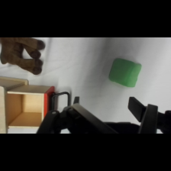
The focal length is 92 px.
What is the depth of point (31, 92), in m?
0.265
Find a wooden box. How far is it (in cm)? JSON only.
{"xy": [24, 107], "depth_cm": 35.4}
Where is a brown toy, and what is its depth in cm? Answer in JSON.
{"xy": [13, 52], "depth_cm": 28.3}
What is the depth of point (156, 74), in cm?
33.4
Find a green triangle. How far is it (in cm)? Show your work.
Location: (124, 72)
Edges: (111, 68), (138, 76)
Span in the image = √((138 − 111)² + (76 − 68)²) = 28 px
Actual span ≈ 9.6 cm
Depth = focal length × actual span ÷ span in the image = 92 × 9.6 ÷ 28 = 31.5 cm
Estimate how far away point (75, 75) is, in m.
0.337
